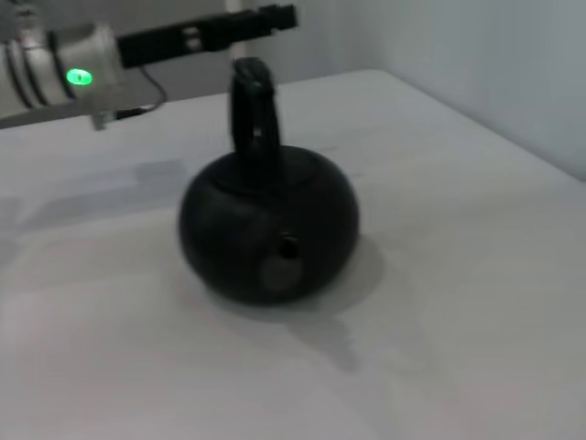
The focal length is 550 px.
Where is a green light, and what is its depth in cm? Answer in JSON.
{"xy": [79, 77], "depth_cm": 42.9}
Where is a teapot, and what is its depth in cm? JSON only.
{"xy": [270, 230], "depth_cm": 34.8}
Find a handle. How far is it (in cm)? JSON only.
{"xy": [252, 104], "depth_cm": 34.0}
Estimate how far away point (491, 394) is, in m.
0.315
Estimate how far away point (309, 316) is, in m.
0.381
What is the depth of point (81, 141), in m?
0.680
